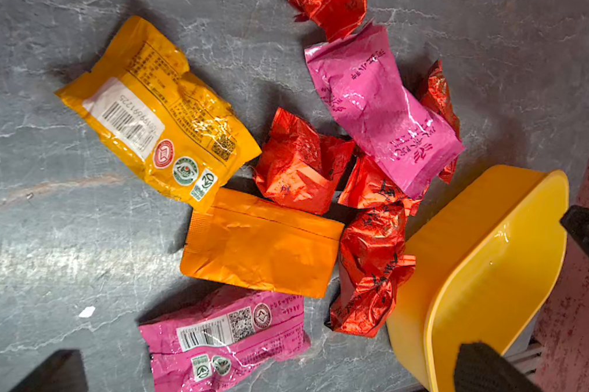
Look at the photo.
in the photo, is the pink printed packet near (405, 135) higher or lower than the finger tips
Higher.
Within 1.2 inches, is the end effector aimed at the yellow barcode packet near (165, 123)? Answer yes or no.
No.
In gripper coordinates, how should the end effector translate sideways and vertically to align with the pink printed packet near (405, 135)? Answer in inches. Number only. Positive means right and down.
[3.7, 1.2]
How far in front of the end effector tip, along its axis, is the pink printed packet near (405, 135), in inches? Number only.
7.2
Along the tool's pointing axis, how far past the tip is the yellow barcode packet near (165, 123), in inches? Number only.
4.7
